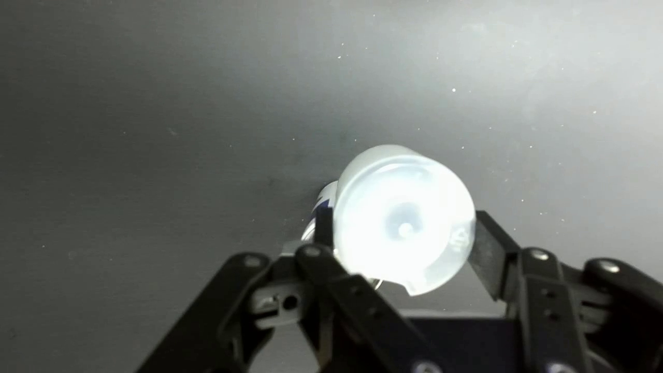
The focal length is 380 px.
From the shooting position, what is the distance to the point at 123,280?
43.8 centimetres

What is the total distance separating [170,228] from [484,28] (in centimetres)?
39.3

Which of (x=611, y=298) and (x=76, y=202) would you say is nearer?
(x=611, y=298)

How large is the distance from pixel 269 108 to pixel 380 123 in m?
0.118

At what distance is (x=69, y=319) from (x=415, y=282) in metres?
0.464

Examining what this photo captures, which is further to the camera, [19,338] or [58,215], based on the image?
[19,338]

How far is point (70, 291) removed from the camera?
0.442 metres

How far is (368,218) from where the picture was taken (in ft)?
0.518

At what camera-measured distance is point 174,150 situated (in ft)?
1.341

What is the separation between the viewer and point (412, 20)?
0.378m

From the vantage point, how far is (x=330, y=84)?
392mm

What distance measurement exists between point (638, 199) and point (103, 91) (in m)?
0.577

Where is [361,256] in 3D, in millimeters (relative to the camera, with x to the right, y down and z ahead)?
(11, 28, 159)

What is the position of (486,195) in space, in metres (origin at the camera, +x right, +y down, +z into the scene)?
(0.164, 0.007, 0.409)

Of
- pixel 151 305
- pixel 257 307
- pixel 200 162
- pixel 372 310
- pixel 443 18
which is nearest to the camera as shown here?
pixel 372 310

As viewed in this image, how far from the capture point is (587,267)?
0.118 meters

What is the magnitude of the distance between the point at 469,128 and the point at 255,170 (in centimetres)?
23.1

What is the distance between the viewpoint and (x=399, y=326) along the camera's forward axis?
0.082 meters

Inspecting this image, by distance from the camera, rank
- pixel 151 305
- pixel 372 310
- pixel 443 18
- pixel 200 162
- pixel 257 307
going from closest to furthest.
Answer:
pixel 372 310 → pixel 257 307 → pixel 443 18 → pixel 200 162 → pixel 151 305

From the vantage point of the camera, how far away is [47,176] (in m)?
0.417

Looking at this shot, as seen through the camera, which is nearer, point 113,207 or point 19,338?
point 113,207

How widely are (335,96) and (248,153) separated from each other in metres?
0.110

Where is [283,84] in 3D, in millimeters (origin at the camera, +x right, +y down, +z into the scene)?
(-52, -108, 393)
